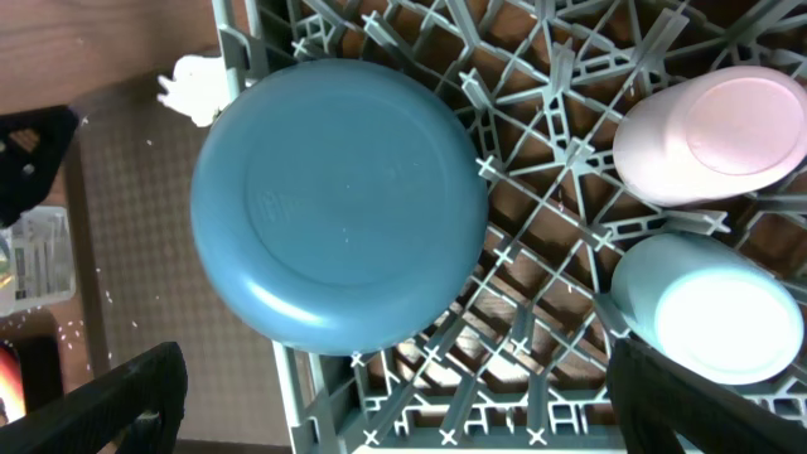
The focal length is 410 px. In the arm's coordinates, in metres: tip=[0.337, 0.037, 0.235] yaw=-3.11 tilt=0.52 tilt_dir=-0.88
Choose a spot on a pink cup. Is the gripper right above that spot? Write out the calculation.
Pink cup: pixel (710, 140)
Going straight down, the gripper lands at: (501, 261)
Error right in the picture: about 0.104 m
Error up in the picture: about 0.072 m
Picture right, in the arm's axes = (cos(yaw), sin(yaw)) = (cos(-3.11), sin(-3.11)) = (-1.000, -0.032)
Picture up, in the arm's axes = (-sin(yaw), cos(yaw)) = (0.032, -1.000)
Move = error right * picture right + error up * picture up = 0.104 * (-1.000, -0.032) + 0.072 * (0.032, -1.000) = (-0.102, -0.075) m
Target = tip + move = (0.337, 0.037) + (-0.102, -0.075) = (0.235, -0.038) m
Distance to move = sqrt((-0.102)^2 + (-0.075)^2) = 0.127 m
Lined up (within 0.02 m)? 0.127 >= 0.02, so no
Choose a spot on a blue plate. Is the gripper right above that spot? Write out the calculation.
Blue plate: pixel (341, 194)
Going straight down, the gripper lands at: (501, 261)
Error right in the picture: about -0.082 m
Error up in the picture: about 0.048 m
Picture right, in the arm's axes = (cos(yaw), sin(yaw)) = (cos(-3.11), sin(-3.11)) = (-1.000, -0.032)
Picture up, in the arm's axes = (-sin(yaw), cos(yaw)) = (0.032, -1.000)
Move = error right * picture right + error up * picture up = -0.082 * (-1.000, -0.032) + 0.048 * (0.032, -1.000) = (0.084, -0.045) m
Target = tip + move = (0.337, 0.037) + (0.084, -0.045) = (0.421, -0.008) m
Distance to move = sqrt(0.084^2 + (-0.045)^2) = 0.095 m
Lined up (within 0.02 m)? 0.095 >= 0.02, so no
